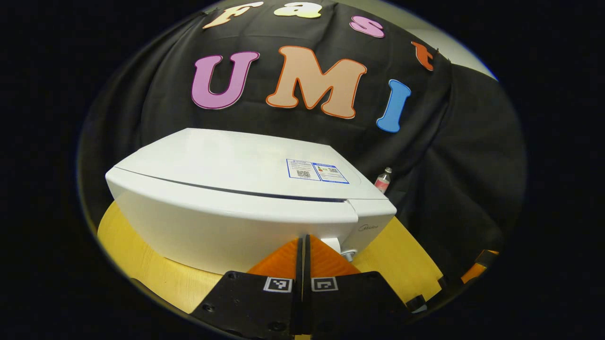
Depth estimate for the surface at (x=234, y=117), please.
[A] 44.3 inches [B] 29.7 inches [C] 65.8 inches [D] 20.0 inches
[D]
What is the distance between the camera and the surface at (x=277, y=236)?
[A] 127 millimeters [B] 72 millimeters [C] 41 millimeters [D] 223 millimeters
[A]
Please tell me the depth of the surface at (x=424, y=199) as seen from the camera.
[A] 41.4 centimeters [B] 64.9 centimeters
[B]
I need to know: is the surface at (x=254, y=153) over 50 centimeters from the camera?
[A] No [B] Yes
[A]
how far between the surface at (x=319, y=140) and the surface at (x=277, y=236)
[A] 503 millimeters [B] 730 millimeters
[A]
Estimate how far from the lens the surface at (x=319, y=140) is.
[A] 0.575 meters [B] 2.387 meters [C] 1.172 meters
[A]
